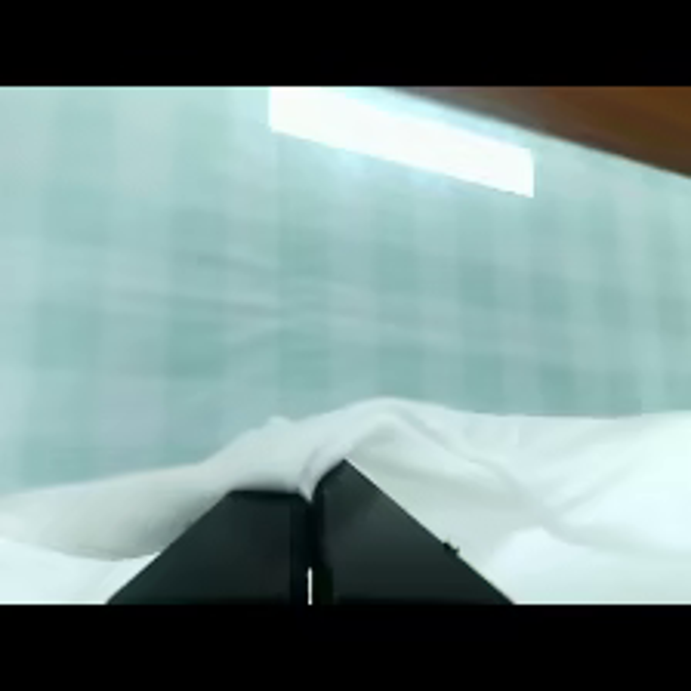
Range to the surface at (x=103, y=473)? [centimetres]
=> I'd estimate 43.5 cm.
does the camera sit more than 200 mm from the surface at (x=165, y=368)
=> Yes
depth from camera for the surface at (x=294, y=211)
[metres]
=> I'd estimate 0.548 m.
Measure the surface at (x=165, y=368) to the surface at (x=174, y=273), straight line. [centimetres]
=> The distance is about 6.7 cm.
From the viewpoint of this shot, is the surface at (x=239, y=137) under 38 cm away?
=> No
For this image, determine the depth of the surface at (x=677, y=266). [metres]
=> 0.726 m, roughly.
